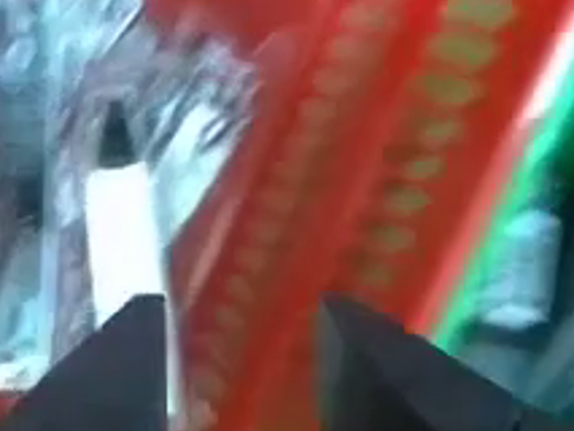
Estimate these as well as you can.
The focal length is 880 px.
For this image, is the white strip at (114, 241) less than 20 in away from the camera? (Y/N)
Y.

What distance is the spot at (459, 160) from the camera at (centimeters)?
15.2

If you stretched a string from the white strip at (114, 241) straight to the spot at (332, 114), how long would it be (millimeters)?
50

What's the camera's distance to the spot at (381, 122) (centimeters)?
16.6

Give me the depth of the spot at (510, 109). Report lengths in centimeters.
14.6

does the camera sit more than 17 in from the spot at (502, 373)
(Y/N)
N.

